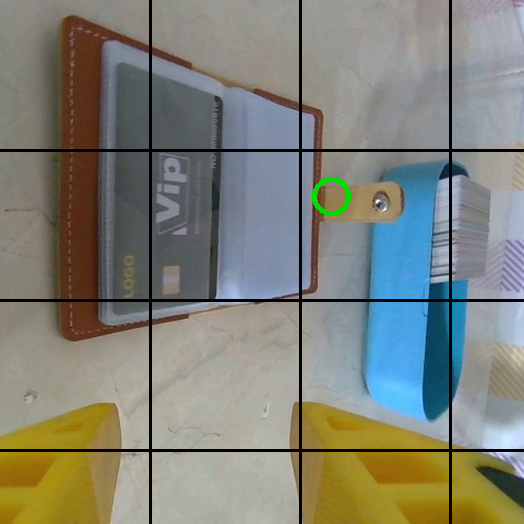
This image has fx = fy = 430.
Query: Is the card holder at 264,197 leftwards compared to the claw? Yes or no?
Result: No.
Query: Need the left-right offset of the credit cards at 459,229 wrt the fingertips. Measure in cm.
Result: Right: 16.5cm.
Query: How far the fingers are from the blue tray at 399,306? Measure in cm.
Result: 24.1cm.
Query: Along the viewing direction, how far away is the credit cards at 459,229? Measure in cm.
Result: 27.3cm.
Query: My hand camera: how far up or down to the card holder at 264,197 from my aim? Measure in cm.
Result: Up: 1.1cm.
